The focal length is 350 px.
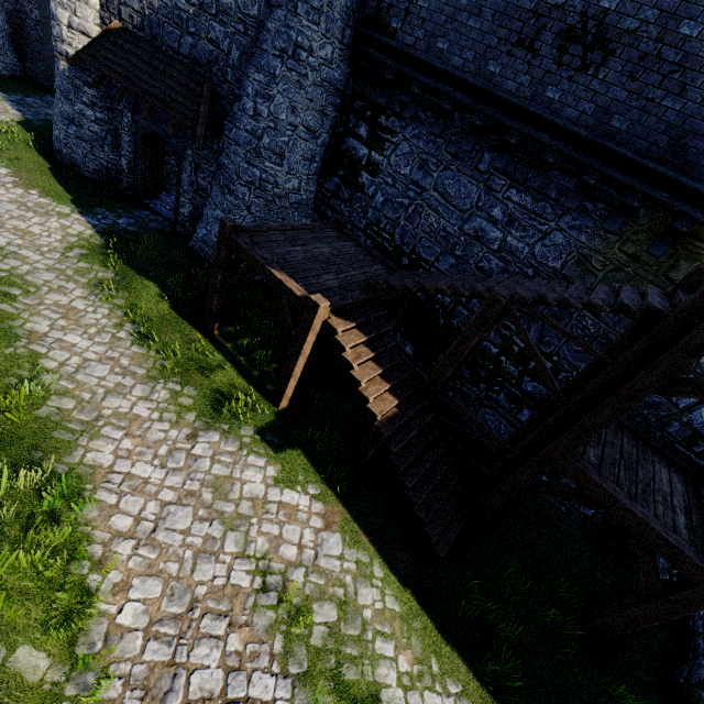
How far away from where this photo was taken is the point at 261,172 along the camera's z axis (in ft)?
33.9

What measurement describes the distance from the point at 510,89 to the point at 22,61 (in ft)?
86.7

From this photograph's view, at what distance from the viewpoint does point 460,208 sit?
9812 mm

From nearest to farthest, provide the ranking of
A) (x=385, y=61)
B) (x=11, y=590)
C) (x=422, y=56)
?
1. (x=11, y=590)
2. (x=422, y=56)
3. (x=385, y=61)

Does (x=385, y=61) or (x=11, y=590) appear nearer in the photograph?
(x=11, y=590)

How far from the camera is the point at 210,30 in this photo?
33.1 feet

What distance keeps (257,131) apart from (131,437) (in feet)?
28.0

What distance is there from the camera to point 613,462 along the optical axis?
710 cm

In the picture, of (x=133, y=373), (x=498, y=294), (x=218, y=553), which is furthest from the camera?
(x=133, y=373)

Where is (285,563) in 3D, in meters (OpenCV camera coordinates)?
(-1.16, 3.68, 6.11)

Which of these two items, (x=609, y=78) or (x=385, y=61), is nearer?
(x=609, y=78)

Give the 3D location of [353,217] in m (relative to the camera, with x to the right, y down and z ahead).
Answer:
(0.06, -4.60, 12.02)

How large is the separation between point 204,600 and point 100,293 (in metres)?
8.30

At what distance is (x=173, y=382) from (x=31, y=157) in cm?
1270

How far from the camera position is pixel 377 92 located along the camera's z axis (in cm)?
1029

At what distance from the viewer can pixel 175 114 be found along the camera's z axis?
422 inches

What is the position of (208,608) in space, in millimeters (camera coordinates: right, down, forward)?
(-2152, 3851, 5277)

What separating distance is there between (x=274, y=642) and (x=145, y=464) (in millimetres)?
3751

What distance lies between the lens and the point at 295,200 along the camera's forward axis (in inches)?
442

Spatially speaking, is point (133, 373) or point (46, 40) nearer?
point (133, 373)

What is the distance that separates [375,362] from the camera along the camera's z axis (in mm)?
7684

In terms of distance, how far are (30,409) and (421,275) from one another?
8564 millimetres

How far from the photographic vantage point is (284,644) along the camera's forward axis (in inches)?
206
